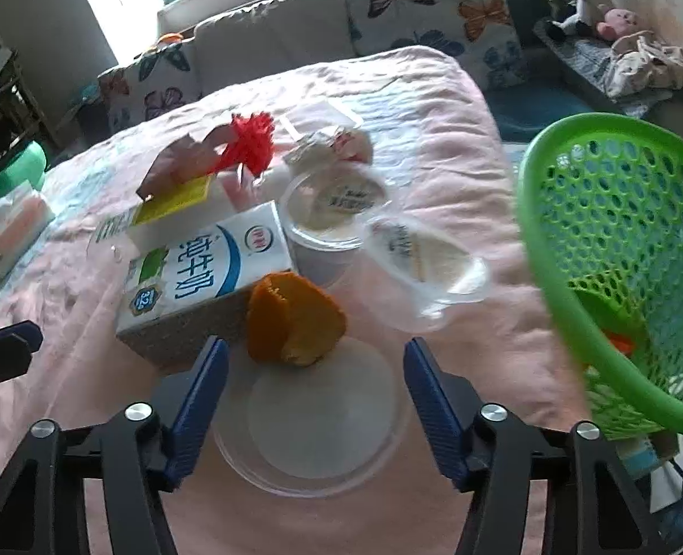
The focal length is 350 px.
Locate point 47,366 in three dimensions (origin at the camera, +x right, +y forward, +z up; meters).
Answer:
(-0.246, 0.210, -0.082)

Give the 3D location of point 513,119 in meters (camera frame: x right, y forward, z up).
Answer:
(0.478, 0.794, 0.418)

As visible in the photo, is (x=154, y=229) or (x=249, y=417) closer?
(x=249, y=417)

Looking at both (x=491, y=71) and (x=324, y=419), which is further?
(x=491, y=71)

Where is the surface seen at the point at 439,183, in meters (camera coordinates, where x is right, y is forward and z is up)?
(0.069, 0.230, 0.064)

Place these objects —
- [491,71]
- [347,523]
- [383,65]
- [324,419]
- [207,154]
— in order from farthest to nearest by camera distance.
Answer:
1. [491,71]
2. [383,65]
3. [207,154]
4. [324,419]
5. [347,523]

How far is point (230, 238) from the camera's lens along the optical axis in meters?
0.19

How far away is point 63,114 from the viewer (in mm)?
1323

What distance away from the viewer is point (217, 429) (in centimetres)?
15.7

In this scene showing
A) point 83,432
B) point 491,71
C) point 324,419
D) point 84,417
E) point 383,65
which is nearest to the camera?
point 83,432

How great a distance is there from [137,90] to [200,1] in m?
0.91

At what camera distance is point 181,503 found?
0.13 m

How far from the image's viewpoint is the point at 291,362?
16.8cm

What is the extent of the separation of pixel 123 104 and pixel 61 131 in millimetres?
593

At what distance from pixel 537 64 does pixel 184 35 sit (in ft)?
4.92

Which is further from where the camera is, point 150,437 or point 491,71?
point 491,71

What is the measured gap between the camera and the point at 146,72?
39.48 inches

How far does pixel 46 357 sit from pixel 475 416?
0.32m

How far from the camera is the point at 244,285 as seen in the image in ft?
0.53

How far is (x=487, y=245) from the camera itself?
186mm

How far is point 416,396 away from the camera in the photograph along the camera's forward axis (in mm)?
103

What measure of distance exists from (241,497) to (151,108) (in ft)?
4.57

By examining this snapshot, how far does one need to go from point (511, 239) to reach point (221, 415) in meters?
0.18
